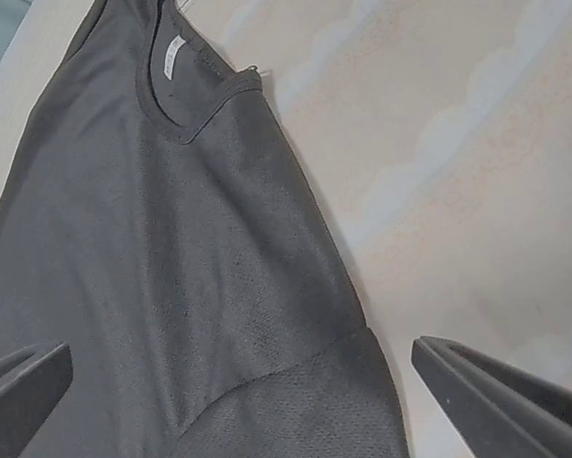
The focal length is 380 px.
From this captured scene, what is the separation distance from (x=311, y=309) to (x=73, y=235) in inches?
9.12

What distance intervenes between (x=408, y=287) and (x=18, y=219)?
0.448 metres

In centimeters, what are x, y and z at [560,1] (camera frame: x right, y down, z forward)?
(10.1, -7.5, 10.4)

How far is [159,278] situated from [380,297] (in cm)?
12.4

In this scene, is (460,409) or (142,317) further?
(142,317)

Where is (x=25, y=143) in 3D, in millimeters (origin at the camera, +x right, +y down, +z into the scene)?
(-344, -103, 417)

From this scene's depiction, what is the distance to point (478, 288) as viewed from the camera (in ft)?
0.385

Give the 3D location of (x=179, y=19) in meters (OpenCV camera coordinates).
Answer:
(-0.080, -0.159, 0.253)

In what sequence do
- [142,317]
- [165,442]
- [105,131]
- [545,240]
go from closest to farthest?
1. [545,240]
2. [165,442]
3. [142,317]
4. [105,131]

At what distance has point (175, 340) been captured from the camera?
0.188m

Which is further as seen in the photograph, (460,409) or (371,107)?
(371,107)

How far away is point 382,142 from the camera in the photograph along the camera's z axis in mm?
145

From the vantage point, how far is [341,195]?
0.153 m

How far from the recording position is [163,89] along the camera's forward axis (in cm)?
23.9

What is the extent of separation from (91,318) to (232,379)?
0.459ft

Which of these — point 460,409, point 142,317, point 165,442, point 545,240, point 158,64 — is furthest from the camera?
point 158,64

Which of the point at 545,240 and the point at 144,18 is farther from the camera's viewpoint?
the point at 144,18

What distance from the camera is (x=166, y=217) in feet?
0.699

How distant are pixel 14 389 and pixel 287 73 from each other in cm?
17.3

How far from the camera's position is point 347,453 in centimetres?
12.4

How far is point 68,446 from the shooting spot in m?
0.235

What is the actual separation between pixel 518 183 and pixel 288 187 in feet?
0.289

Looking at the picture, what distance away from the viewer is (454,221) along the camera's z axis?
4.91 inches
